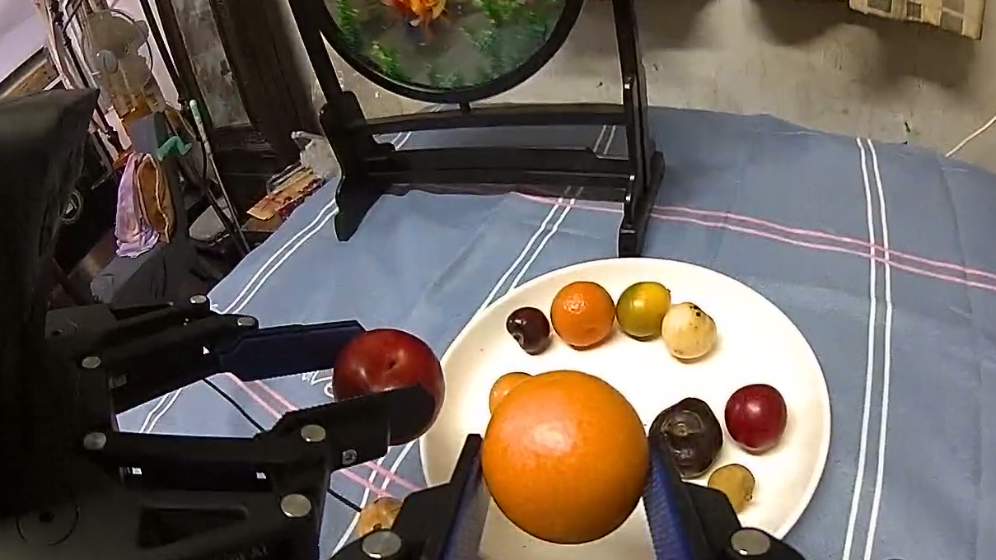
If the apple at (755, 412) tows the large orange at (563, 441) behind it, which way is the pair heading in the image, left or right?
right
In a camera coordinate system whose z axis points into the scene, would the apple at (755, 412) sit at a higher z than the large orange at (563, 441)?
yes
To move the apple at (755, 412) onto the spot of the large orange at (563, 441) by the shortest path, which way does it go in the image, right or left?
left
